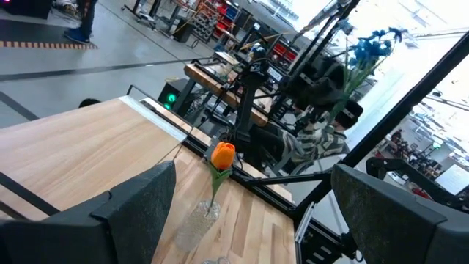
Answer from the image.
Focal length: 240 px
Operator: Give your best guess for how wide the vase at column 201, row 220 is. Report lengths in cm.
Robot: 5.2 centimeters
